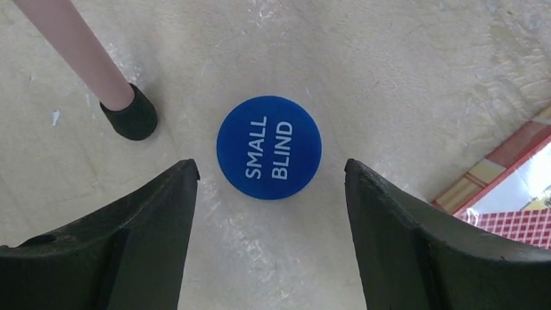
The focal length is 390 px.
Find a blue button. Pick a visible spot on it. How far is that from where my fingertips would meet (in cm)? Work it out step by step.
Where the fingertips would meet: pixel (267, 190), depth ≈ 14.8 cm
Blue button: pixel (269, 136), depth ≈ 17.8 cm
Ahead = object depth - fingertip depth = 17.8 - 14.8 = 3.0 cm
Right of the fingertips ≈ 0.0 cm
Down from the fingertips ≈ -1.9 cm
Total distance = sqrt(ahead^2 + right^2 + down^2) = sqrt(3.0^2 + 0.0^2 + (-1.9)^2) = 3.6 cm
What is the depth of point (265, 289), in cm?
19.1
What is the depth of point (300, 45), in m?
0.176
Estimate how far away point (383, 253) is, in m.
0.100
